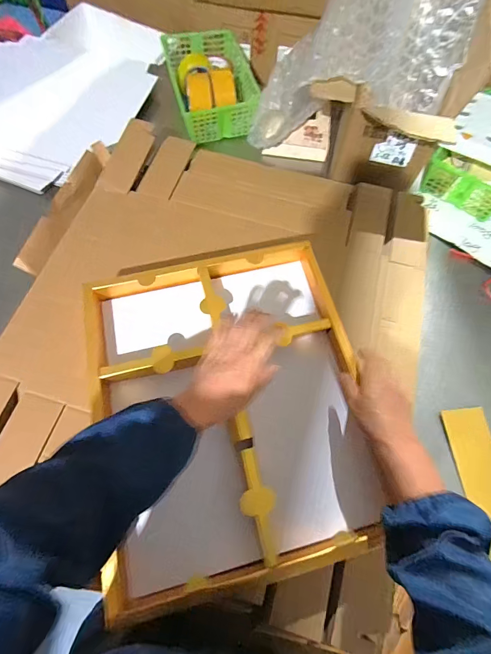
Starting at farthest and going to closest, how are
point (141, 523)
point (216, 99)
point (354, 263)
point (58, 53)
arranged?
point (58, 53), point (216, 99), point (354, 263), point (141, 523)

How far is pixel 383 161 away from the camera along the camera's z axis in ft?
2.424

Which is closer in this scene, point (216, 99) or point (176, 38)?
point (216, 99)

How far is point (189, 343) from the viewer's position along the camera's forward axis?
0.538 meters

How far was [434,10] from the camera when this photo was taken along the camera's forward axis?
28.62 inches

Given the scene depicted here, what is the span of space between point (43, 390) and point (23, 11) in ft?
7.259

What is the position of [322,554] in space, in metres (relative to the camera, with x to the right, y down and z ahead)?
(0.092, 0.273, 0.398)

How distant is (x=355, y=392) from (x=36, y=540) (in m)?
0.364

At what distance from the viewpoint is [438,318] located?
0.729 meters

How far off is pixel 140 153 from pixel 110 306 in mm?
387

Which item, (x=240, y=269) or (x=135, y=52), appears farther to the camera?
(x=135, y=52)

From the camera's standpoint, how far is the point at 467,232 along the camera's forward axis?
0.793 meters

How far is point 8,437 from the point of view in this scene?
1.727 ft

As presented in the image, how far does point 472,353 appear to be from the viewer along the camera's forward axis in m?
0.710

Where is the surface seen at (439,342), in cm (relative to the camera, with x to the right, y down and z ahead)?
(41.3, 3.4, 70.6)

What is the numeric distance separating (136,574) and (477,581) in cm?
38.8

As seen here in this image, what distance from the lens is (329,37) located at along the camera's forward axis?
2.187ft

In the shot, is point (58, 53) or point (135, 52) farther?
point (135, 52)

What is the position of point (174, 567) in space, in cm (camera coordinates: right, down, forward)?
(-9.7, 33.0, 45.5)

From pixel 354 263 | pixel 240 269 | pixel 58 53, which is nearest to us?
pixel 240 269

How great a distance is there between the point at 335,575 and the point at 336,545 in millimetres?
103

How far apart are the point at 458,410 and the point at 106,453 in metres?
0.636

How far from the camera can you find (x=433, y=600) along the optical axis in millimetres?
297
